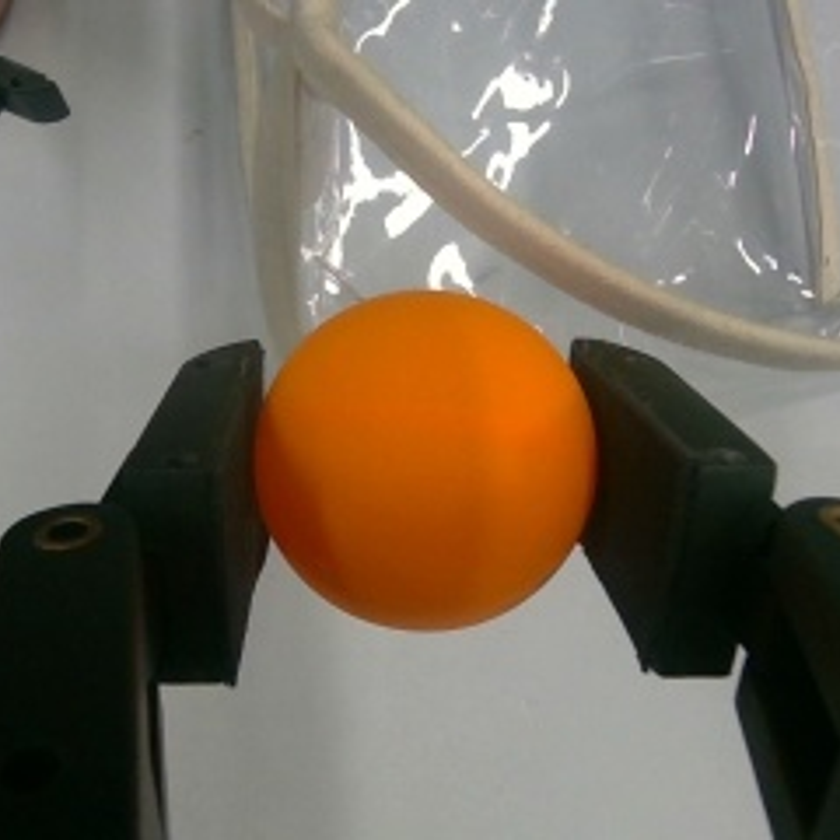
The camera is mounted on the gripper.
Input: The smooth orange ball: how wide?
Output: ~43 mm
